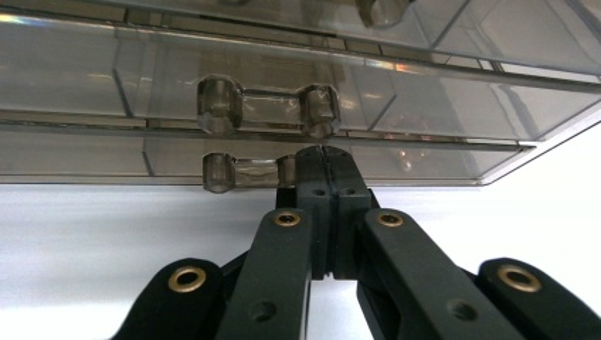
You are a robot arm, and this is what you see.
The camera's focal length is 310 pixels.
The spot at pixel (301, 208): less than 100 mm from camera?
Answer:
yes
How far back from the lens is the spot at pixel (21, 128)?
Answer:
80 mm
I need to know if the spot at pixel (476, 149) is closer than 200 mm to the camera.
Answer:
yes
Is the spot at pixel (298, 57) set back farther from the camera than the spot at pixel (126, 179)?
Answer:
no
Estimate the camera's range to the spot at pixel (19, 68).
Answer:
64 mm
How far from the camera would you say the spot at pixel (166, 133) is?
Answer:
89 mm
Between the spot at pixel (298, 57) and the spot at pixel (166, 133), what's the distance?
Answer:
45 mm
